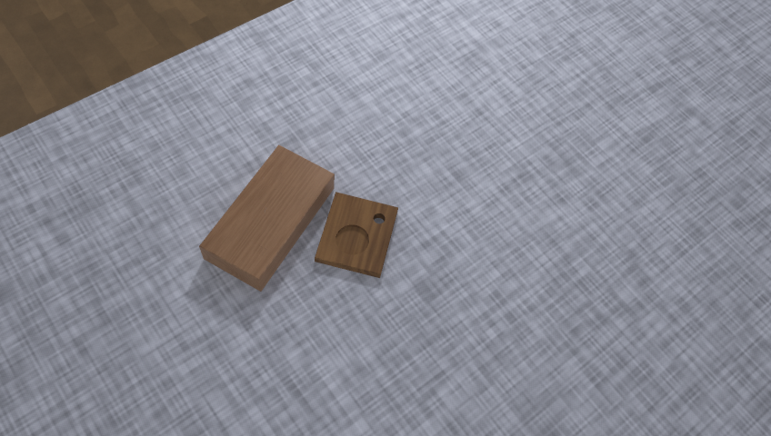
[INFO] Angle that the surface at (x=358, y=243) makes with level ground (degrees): 0
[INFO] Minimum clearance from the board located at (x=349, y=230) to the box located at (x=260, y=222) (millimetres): 5
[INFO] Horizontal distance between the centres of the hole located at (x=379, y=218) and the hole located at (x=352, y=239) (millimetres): 33
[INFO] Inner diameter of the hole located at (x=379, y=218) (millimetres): 11
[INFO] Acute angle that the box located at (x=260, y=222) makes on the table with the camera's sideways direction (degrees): 61
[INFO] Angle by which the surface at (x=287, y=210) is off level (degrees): 0
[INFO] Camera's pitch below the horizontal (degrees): 62
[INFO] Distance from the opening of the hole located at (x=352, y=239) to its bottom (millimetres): 4
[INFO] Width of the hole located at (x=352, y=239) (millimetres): 30
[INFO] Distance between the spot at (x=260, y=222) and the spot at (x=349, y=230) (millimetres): 82
